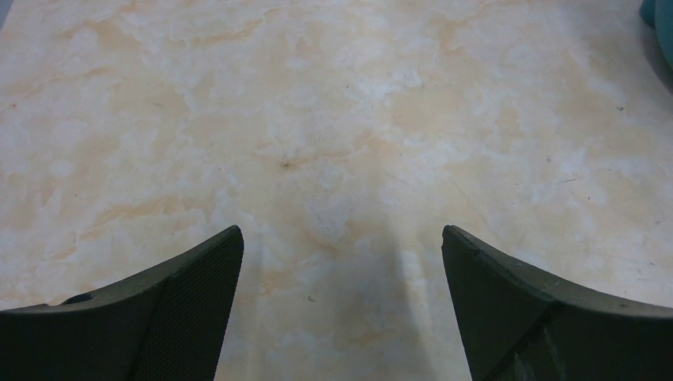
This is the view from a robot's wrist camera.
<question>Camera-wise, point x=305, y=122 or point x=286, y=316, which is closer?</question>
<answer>point x=286, y=316</answer>
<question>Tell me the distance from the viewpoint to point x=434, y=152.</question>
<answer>21.1 centimetres</answer>
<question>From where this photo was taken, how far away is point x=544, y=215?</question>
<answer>19.0 centimetres</answer>
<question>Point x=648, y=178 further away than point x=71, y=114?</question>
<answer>nope</answer>
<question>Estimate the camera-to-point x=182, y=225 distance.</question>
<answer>20.3 centimetres</answer>
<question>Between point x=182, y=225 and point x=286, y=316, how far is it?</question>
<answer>8.3 centimetres</answer>
